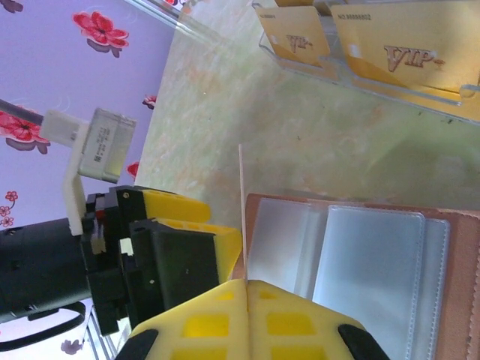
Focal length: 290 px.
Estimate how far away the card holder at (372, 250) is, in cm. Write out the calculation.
Actual size ≈ 5.5 cm
Edges: (316, 277), (418, 287)
Size in pixels = sqrt((418 - 316)^2 + (287 - 277)^2) = 102 px
Depth = focal length * actual size / size in pixels = 290 * 5.5 / 102 = 15.6 cm
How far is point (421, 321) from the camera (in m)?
0.131
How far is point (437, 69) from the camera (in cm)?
13.3
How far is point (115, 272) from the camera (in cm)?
16.1
